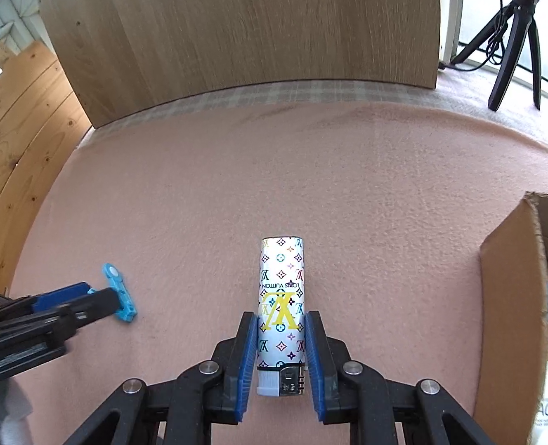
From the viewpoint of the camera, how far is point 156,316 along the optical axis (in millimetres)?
161

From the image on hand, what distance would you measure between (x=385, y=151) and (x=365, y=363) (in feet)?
0.518

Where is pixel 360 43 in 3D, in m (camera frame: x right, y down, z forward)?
(0.091, -0.199, 0.216)

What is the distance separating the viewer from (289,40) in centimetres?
23.4

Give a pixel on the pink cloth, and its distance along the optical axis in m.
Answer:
(382, 198), 0.167 m

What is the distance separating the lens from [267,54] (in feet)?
0.829

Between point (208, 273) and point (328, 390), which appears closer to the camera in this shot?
point (328, 390)

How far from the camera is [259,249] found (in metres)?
0.169

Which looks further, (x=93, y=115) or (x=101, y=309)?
(x=93, y=115)

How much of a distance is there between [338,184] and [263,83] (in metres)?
0.191

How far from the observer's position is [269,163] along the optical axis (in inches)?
8.13

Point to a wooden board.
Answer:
(238, 25)

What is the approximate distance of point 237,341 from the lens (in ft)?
0.295

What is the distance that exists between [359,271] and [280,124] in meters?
0.155

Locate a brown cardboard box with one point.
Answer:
[514, 318]

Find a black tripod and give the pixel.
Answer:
[518, 38]

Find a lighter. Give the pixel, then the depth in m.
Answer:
(281,310), 0.113 m

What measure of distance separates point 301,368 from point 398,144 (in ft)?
0.603

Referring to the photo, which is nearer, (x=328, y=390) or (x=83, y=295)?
(x=328, y=390)

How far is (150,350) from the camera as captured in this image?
14.9 centimetres

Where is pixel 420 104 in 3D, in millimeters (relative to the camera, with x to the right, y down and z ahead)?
(152, -131, 218)

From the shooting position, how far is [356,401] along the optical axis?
0.195 ft
